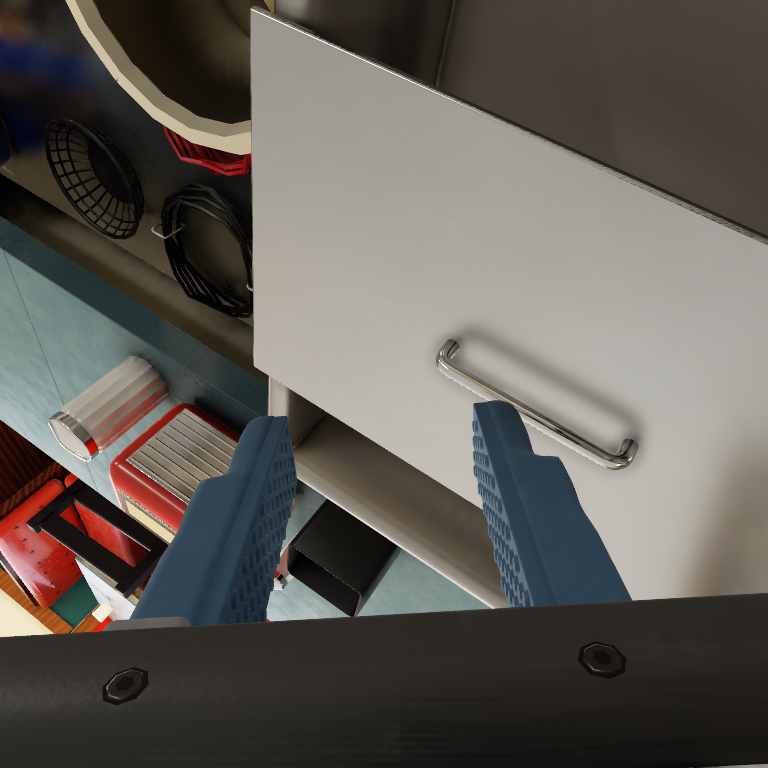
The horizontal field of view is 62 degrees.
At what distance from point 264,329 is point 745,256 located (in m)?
0.284

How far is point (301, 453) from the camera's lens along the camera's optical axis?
1.767 ft

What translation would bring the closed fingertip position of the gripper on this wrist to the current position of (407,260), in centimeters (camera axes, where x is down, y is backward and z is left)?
(-7.6, -15.0, -1.2)

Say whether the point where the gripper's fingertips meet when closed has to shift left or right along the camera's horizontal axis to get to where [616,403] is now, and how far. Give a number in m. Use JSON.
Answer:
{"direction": "right", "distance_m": 0.109}

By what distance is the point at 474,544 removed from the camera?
0.509 meters

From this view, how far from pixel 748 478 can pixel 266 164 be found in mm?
274

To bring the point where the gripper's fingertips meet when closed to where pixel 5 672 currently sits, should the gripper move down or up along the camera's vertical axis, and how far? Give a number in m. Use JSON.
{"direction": "down", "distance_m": 0.017}

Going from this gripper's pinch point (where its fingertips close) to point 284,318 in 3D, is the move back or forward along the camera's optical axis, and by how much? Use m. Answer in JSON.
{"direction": "forward", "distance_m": 0.236}

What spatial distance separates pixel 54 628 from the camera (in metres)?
4.530

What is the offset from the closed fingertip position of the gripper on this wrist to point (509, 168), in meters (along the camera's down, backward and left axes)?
(-0.101, -0.090, -0.050)

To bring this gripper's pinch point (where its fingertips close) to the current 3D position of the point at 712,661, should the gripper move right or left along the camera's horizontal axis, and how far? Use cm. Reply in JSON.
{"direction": "right", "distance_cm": 3.4}

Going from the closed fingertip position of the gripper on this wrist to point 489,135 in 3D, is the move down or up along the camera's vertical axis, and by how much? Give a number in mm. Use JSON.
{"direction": "up", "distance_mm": 113}

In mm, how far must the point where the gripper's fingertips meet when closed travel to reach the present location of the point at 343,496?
369

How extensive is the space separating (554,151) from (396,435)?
0.714 ft

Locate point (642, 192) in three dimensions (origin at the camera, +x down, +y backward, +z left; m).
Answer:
(-0.069, -0.231, -0.094)

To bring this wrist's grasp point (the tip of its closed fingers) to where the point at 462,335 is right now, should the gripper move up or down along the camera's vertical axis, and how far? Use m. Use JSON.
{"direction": "up", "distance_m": 0.040}

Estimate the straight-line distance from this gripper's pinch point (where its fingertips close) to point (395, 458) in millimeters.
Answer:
390

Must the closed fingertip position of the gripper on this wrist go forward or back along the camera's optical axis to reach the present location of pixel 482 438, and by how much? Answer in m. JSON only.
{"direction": "back", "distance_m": 0.021}

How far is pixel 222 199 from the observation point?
93.4 centimetres

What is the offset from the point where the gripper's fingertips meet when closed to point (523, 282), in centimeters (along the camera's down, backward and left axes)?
(-6.0, -12.0, -6.2)
